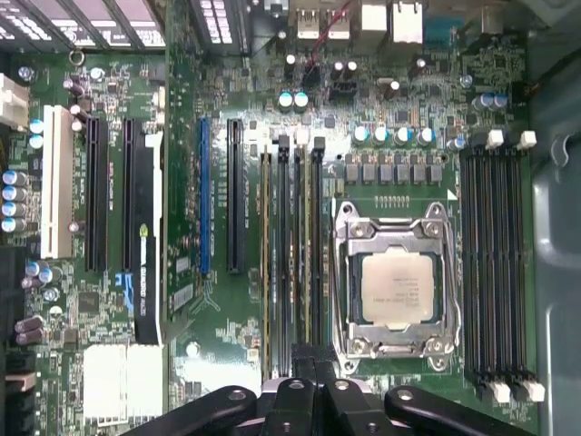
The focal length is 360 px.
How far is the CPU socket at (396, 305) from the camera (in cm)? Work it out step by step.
True span ~ 8.3 cm
Endpoints: (396, 218), (396, 357)
Span in pixels = 357 - 218 = 139 px
Depth = focal length * true span / span in pixels = 360 * 8.3 / 139 = 21.5 cm
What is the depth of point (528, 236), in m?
0.225
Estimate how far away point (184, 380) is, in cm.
21.2
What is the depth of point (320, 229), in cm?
21.8
